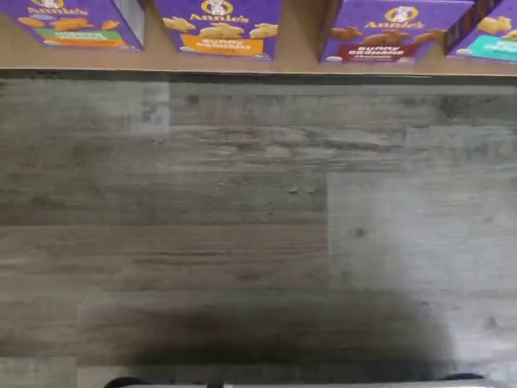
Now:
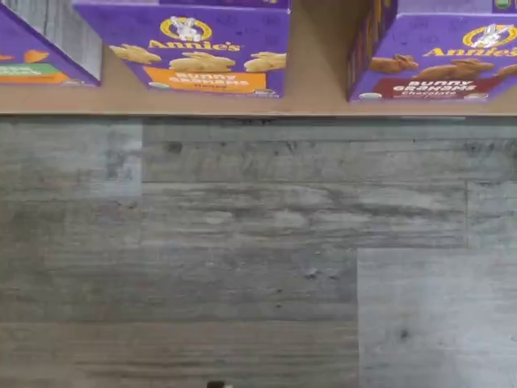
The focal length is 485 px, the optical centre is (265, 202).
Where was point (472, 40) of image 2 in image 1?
[392, 17]
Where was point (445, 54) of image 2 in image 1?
[377, 26]
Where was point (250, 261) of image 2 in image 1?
[249, 182]
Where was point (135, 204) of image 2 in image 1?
[164, 141]
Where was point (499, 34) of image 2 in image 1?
[406, 12]
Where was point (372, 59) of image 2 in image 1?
[332, 29]
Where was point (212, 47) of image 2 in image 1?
[230, 19]
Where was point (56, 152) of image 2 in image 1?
[105, 101]
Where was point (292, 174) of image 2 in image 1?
[280, 119]
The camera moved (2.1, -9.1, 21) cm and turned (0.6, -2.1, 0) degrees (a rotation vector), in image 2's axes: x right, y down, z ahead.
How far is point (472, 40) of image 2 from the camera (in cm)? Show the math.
Same point in image 1: (392, 17)
Lens distortion: small
Without the rotation = (392, 17) rotated by (-0.6, 2.1, 0) degrees = (411, 21)
Shift in x = 411 − 472 = -61 px
Pixels from centre = 411 − 265 = 146 px
Depth = (focal length × move right − pixels from centre × move ahead) / shift = (485 × 2.1 − 146 × 21) / (-61) = (1018.5 − 3066) / (-61) = -2047.5 / (-61) = 33.6 cm
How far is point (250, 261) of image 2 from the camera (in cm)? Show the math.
Same point in image 1: (249, 182)
Lens distortion: small
Without the rotation = (249, 182) rotated by (-0.6, 2.1, 0) degrees = (267, 187)
Shift in y = 187 − 261 = -74 px
Pixels from centre = 187 − 202 = -15 px
Depth = (focal length × move down − pixels from centre × move ahead) / shift = (485 × (-9.1) − (-15) × 21) / (-74) = (-4413.5 − (-315)) / (-74) = -4098.5 / (-74) = 55.4 cm
